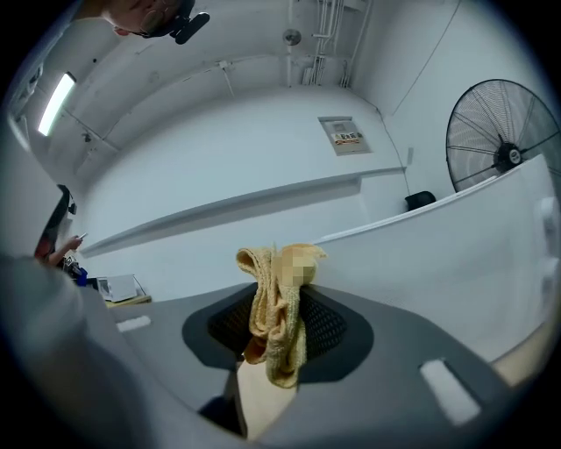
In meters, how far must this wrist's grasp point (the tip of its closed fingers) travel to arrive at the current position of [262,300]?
0.026

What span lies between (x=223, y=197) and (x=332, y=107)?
1.596 meters

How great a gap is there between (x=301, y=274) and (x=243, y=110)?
5.835ft

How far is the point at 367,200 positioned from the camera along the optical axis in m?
1.082

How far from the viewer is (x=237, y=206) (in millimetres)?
1159

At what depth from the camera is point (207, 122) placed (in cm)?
122.2

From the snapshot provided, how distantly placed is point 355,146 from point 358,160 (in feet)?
0.658

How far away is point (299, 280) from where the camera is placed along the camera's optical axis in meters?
0.086

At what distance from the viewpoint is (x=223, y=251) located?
1085mm

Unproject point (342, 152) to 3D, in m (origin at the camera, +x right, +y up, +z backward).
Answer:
(0.587, 0.645, -1.122)

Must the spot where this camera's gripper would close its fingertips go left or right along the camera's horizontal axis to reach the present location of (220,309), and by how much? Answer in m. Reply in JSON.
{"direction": "left", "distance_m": 0.025}

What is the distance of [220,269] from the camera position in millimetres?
1052

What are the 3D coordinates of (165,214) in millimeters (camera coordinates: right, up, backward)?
(-1079, 47, -1005)

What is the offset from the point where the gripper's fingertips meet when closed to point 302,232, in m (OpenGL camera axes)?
(0.193, -0.060, -0.999)

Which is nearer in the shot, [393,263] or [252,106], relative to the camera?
[393,263]

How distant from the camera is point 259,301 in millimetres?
81

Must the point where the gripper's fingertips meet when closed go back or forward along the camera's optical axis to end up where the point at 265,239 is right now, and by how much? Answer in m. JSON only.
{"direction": "forward", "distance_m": 0.994}

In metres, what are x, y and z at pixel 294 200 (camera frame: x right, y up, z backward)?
(0.117, 0.170, -1.162)

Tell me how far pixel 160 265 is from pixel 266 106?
2084 mm

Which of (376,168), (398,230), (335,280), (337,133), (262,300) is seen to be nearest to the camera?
(262,300)

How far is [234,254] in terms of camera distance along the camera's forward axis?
3.534ft

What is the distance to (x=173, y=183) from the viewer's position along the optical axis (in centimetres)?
106.8

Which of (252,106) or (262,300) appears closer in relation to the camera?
(262,300)

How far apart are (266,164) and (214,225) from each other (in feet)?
2.346

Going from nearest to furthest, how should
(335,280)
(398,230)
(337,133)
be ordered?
(398,230)
(335,280)
(337,133)

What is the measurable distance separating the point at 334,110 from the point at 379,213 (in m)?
1.269
